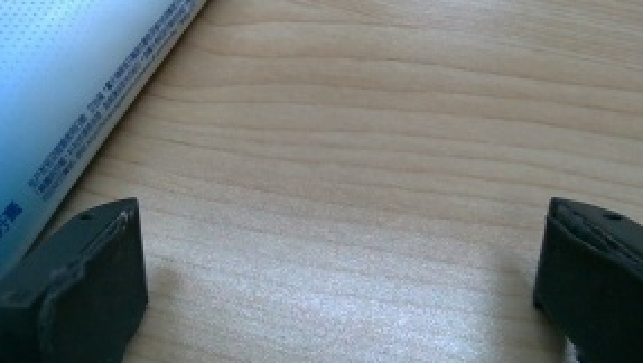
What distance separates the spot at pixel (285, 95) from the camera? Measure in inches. Looks like 5.1 inches.
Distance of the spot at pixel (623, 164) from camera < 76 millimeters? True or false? false
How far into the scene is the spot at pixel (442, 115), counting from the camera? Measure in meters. The spot at pixel (442, 115) sits about 0.129 meters away.
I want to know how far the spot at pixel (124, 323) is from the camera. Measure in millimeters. I'd estimate 77 millimeters.
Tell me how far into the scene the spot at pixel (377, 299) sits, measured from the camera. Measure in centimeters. Roughly 10.5 centimeters from the viewpoint.
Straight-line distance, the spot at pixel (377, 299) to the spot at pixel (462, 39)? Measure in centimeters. Best guess: 8.1 centimeters.
